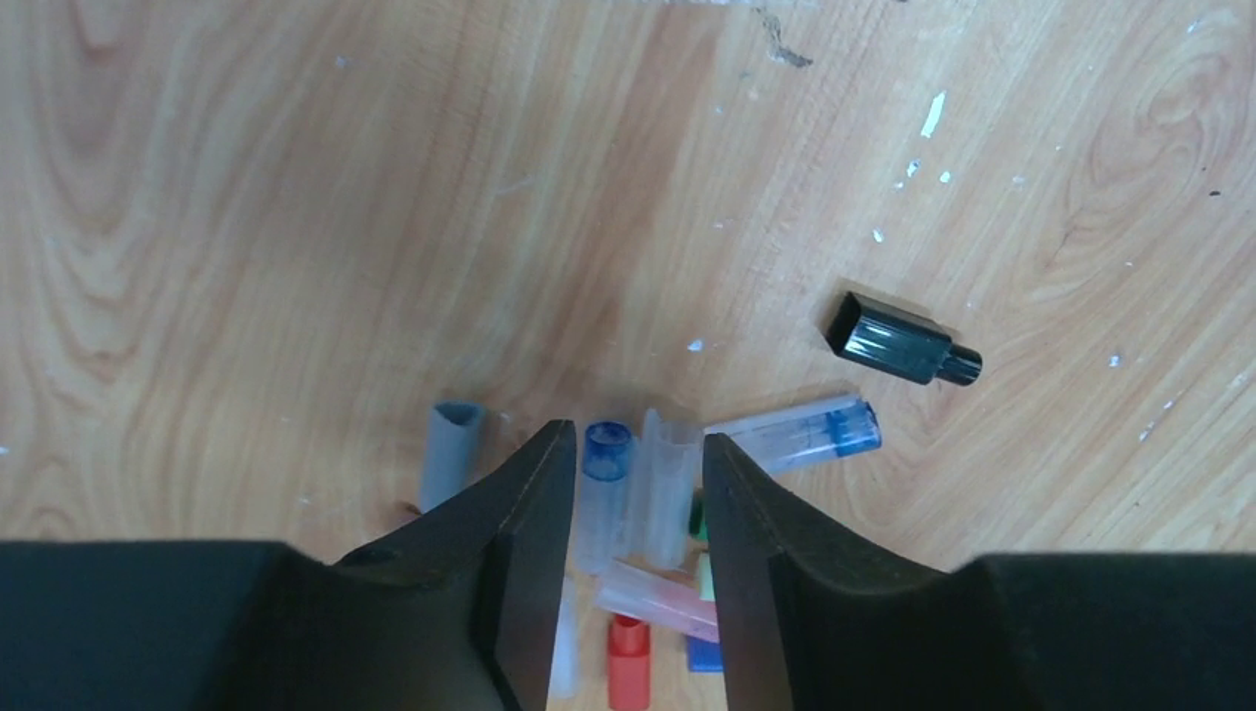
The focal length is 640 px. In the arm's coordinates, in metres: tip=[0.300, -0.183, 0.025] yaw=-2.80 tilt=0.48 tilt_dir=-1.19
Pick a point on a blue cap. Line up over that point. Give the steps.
Blue cap: pixel (704, 651)
Where the gripper would land: (638, 416)
Offset right in the image ≈ 0.021 m
Offset up in the image ≈ -0.075 m
Image right, in the arm's axes = (cos(yaw), sin(yaw)) = (cos(-2.80), sin(-2.80)) = (-0.942, -0.335)
Image up, in the arm's axes = (-sin(yaw), cos(yaw)) = (0.335, -0.942)
Move = offset right × image right + offset up × image up = 0.021 × (-0.942, -0.335) + (-0.075) × (0.335, -0.942) = (-0.045, 0.064) m
New position = tip + move = (0.300, -0.183) + (-0.045, 0.064) = (0.255, -0.119) m
Length of the move = √((-0.045)² + 0.064²) = 0.078 m
Already lined up (within 0.02 m)? 0.078 ≥ 0.02, so no
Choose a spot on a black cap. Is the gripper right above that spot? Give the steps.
Black cap: pixel (879, 336)
Where the gripper would land: (638, 416)
Offset right in the image ≈ 0.053 m
Offset up in the image ≈ 0.027 m
Image right, in the arm's axes = (cos(yaw), sin(yaw)) = (cos(-2.80), sin(-2.80)) = (-0.942, -0.335)
Image up, in the arm's axes = (-sin(yaw), cos(yaw)) = (0.335, -0.942)
Move = offset right × image right + offset up × image up = 0.053 × (-0.942, -0.335) + 0.027 × (0.335, -0.942) = (-0.041, -0.043) m
New position = tip + move = (0.300, -0.183) + (-0.041, -0.043) = (0.259, -0.226) m
Length of the move = √((-0.041)² + (-0.043)²) = 0.059 m
Lined up (within 0.02 m)? 0.059 ≥ 0.02, so no
